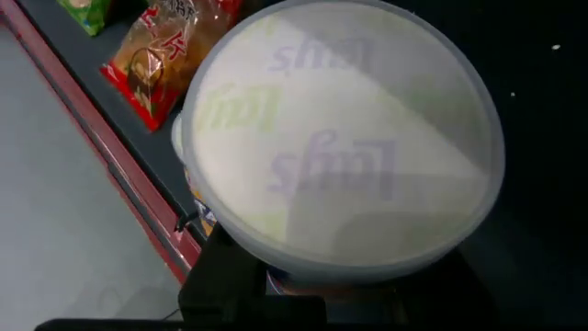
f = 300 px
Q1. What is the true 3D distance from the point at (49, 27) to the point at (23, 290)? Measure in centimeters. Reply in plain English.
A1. Measured point to point, the point at (49, 27) and the point at (23, 290) are 105.0 cm apart.

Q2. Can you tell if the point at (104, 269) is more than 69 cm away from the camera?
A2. yes

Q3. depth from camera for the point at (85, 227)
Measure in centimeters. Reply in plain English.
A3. The point at (85, 227) appears at a camera distance of 126.4 cm.

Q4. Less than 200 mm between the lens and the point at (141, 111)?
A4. no

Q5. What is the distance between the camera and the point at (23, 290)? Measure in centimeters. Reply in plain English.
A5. The point at (23, 290) has a depth from the camera of 114.2 cm.

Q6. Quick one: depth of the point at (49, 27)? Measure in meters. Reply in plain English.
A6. From the lens, the point at (49, 27) is about 0.600 m away.

